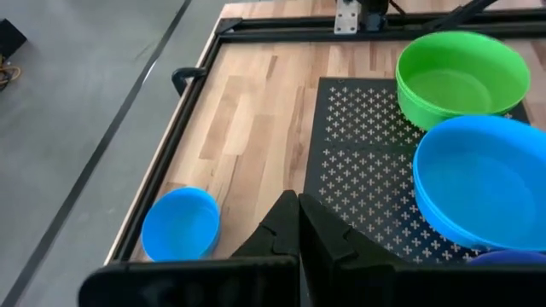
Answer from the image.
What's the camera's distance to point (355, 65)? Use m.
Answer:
0.586 metres
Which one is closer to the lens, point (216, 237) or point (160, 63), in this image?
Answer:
point (216, 237)
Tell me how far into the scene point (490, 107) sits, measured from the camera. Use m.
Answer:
0.281 metres
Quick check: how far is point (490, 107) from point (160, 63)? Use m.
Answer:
2.231 metres
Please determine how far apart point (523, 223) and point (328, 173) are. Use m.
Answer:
0.169 metres
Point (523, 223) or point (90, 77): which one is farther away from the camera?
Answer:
point (90, 77)
